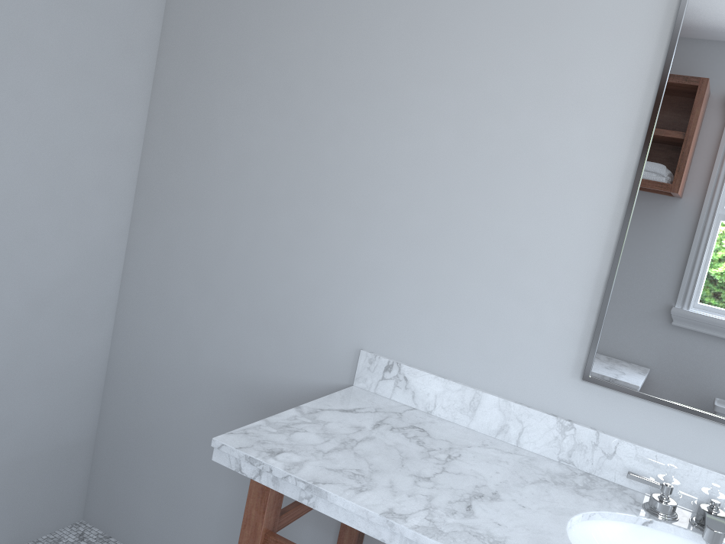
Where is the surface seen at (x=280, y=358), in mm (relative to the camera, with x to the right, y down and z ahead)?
(-256, 271, 2126)

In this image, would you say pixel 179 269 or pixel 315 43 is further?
pixel 179 269

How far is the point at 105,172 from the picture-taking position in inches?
89.1

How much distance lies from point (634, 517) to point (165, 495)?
1.58 meters

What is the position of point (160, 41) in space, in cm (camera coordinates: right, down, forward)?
(-69, -79, 232)

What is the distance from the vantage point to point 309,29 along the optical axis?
6.70ft

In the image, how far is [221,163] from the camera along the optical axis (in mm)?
2211

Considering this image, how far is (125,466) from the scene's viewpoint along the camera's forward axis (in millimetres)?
2457

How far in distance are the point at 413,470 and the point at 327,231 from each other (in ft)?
2.66

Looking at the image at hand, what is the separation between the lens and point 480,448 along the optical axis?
5.55 feet

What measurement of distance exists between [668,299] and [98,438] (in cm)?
201

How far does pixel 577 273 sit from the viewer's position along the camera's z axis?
1694mm

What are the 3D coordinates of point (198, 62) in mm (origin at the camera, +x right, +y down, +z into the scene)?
(-543, -693, 2246)

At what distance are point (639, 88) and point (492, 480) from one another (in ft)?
3.24

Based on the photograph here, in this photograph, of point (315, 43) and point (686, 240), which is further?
point (315, 43)

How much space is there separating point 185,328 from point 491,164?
1.18 meters

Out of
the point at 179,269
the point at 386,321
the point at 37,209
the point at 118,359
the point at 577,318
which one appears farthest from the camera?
the point at 118,359

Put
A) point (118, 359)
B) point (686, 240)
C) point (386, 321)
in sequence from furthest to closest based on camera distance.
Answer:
1. point (118, 359)
2. point (386, 321)
3. point (686, 240)

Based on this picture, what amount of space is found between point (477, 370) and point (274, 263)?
2.37 feet

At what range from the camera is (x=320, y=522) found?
2074mm

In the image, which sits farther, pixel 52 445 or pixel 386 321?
pixel 52 445

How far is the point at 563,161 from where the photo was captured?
1.70 metres

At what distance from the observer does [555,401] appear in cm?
173
